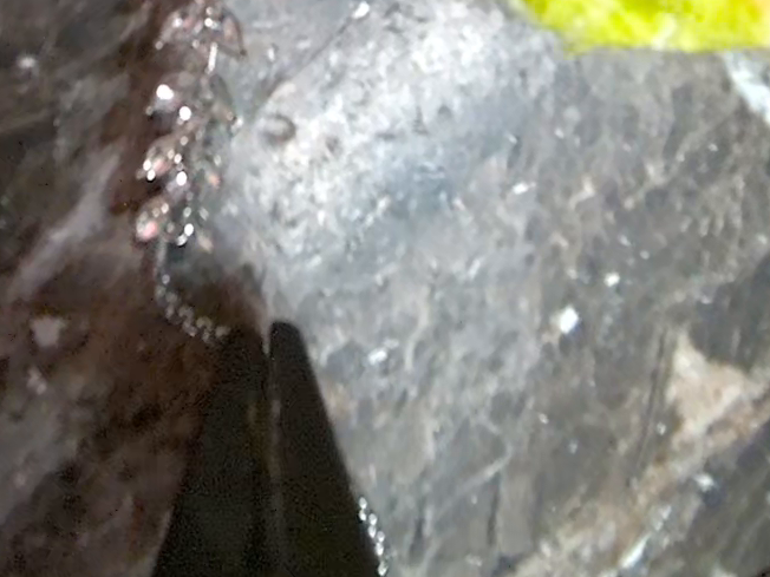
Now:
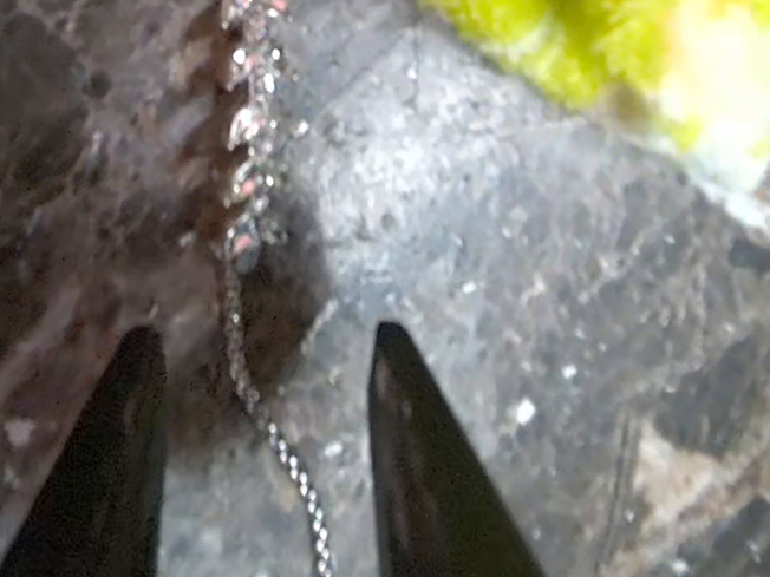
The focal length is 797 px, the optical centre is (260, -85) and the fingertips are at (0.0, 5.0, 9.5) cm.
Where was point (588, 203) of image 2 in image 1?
[639, 106]
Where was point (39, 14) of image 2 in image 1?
out of view
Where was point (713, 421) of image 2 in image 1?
[743, 334]
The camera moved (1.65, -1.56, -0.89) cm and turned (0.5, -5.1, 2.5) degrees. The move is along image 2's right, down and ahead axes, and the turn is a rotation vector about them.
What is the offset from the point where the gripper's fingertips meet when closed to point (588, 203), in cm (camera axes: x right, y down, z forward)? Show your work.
In image 1: (639, 106)
Lens distortion: small
Corrected for the turn = (639, 106) rotated by (-0.5, 5.1, -2.5) degrees = (740, 104)
Shift in x = 740 − 588 = 152 px
Pixels from centre = 740 − 260 = 480 px
Depth = (focal length × move right − pixels from centre × move ahead) ÷ shift = (797 × 1.65 − 480 × (-0.89)) ÷ 152 = (1315.05 − (-427.2)) ÷ 152 = 1742.25 ÷ 152 = 11.5 cm
Right of the camera ≈ 4.7 cm
Down from the camera ≈ 3.9 cm
Offset = (right, down, depth) − fingertips = (4.7, 3.9, 11.5) − (0.0, 5.0, 9.5) = (4.7, -1.1, 2.0) cm
If I closed now, would that point be between the fingertips? no
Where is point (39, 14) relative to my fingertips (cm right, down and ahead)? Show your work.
In image 1: out of view, so can't triangulate
Depth ≈ 10.0 cm
Right of the camera = (x − centre x) × depth ÷ focal length = (39 − 260) × 10.0 ÷ 797 = -2.8 cm
Down from the camera = (y − centre y) × depth ÷ focal length = (14 − (-85)) × 10.0 ÷ 797 = 1.2 cm
Offset = (right, down, depth) − fingertips = (-2.8, 1.2, 10.0) − (0.0, 5.0, 9.5) = (-2.8, -3.8, 0.5) cm
If I closed now, would that point be between the fingertips? no
